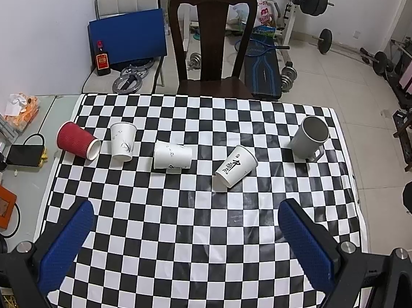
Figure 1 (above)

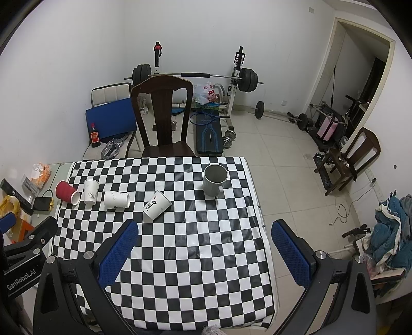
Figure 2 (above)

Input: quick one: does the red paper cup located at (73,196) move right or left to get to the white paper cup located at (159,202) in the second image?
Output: right
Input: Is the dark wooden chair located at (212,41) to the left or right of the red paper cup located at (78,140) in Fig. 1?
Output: right
